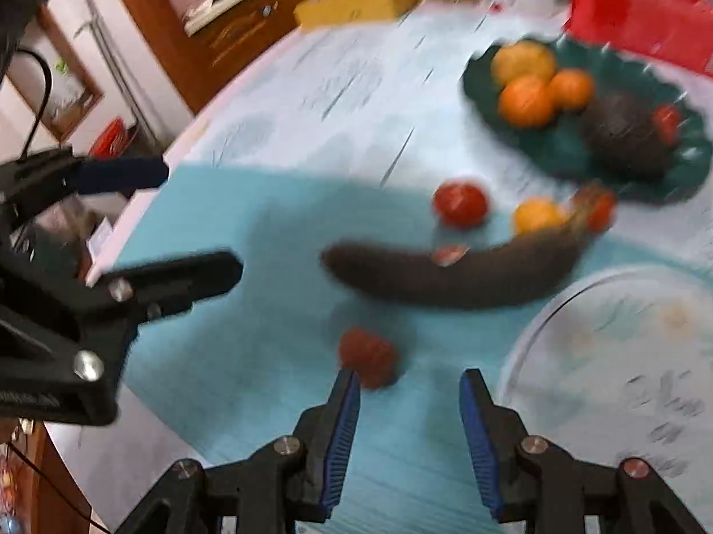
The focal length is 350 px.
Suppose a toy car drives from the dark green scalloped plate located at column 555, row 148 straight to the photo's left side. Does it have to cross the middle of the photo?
yes
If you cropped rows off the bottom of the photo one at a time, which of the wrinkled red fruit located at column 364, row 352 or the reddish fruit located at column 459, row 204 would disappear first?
the wrinkled red fruit
